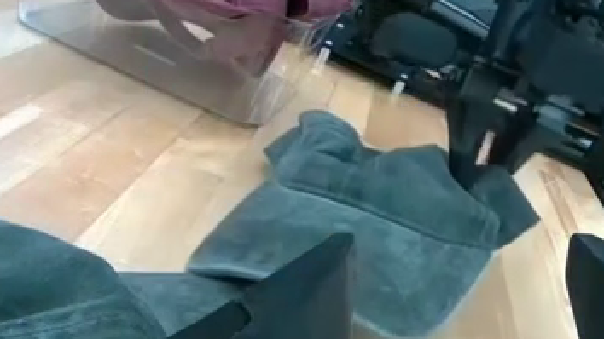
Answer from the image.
Check: the spot at pixel (41, 113) nearer than 20 cm to camera?
no
camera to the spot at pixel (227, 46) distance pls
Answer in centimeters. Reply in plain English.
The camera is 48 cm from the spot at pixel (227, 46).
Along the viewing direction, how far away is the spot at pixel (584, 230) in centimeters? Reply in plain English.
I'd say 58 cm.
For the spot at pixel (178, 40) and the spot at pixel (299, 246), how much farther from the camera is the first in centimeters? Reply in plain English.
By about 20 cm.
Which is the more distant of the spot at pixel (569, 201) and the spot at pixel (185, 101)? Reply in plain English.
The spot at pixel (569, 201).
Let me check the distance from the spot at pixel (584, 230) to the spot at pixel (299, 246). Answer in centimeters. Reply in plain English.
Somewhere around 44 cm.
How far is the spot at pixel (569, 201) away from the spot at pixel (178, 40) in centimeters? Reply in plain English.
Somewhere around 48 cm.
